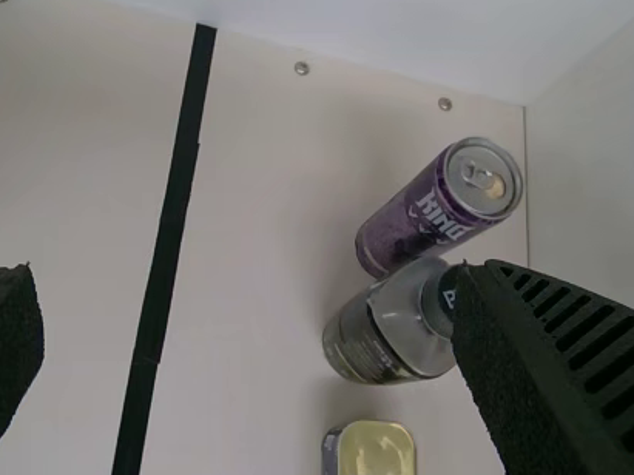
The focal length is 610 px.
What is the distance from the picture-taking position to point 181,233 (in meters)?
0.463

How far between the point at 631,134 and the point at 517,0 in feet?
0.443

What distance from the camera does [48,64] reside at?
474mm

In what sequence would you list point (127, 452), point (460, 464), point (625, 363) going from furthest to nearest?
point (460, 464)
point (127, 452)
point (625, 363)

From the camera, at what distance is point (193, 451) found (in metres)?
0.417

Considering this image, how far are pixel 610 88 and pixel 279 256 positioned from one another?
29.7 cm

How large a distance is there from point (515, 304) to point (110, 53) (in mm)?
472

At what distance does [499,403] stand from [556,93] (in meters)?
0.524

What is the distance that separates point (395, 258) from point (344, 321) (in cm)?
7.0

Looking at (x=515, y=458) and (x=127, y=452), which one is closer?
(x=515, y=458)

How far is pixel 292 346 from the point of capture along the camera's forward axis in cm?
46.1

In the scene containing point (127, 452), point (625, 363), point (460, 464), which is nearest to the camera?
point (625, 363)

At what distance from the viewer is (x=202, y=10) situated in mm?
511

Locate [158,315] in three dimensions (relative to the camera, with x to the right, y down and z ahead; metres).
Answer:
(-0.116, 0.057, 0.439)

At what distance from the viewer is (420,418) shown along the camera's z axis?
1.552ft

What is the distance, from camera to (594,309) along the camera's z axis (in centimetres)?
9.3

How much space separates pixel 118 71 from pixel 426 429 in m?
0.378

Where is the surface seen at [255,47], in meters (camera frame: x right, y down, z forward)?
(-0.055, -0.168, 0.534)

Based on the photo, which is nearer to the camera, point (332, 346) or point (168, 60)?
point (332, 346)

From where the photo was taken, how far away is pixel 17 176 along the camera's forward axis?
44.0 centimetres

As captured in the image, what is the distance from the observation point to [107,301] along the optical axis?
0.431 metres

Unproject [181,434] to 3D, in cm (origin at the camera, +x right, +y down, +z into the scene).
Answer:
(-9.5, 13.7, 41.8)

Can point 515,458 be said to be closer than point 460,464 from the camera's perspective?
Yes
